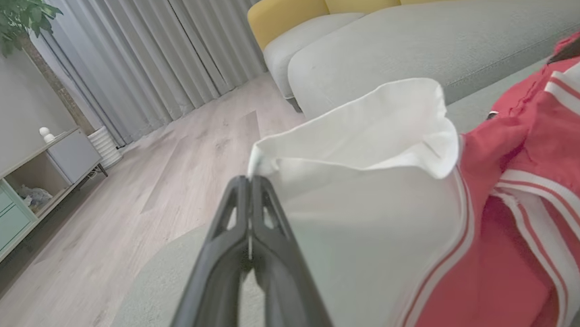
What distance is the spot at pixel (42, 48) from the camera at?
3008 mm
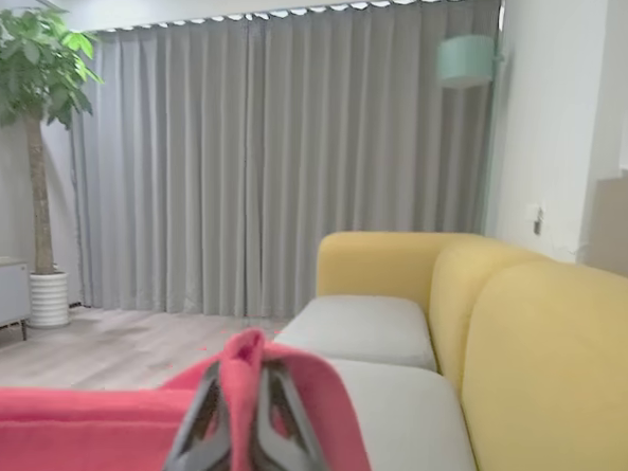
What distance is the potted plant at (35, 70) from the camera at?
2933 mm
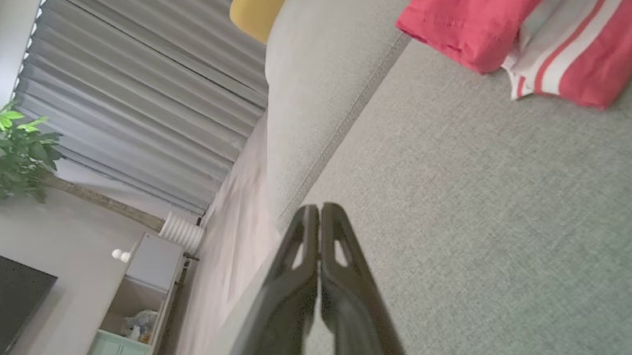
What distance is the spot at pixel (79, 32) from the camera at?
3321 mm
